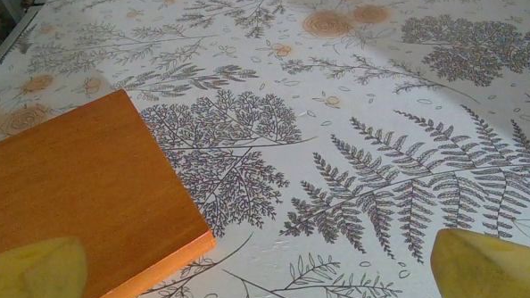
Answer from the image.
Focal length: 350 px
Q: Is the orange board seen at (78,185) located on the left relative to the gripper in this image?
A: yes
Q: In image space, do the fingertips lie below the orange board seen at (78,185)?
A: yes
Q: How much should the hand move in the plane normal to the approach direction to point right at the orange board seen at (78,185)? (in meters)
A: left 0.091 m / down 0.035 m
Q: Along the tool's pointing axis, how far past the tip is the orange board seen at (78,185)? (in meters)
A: about 0.077 m
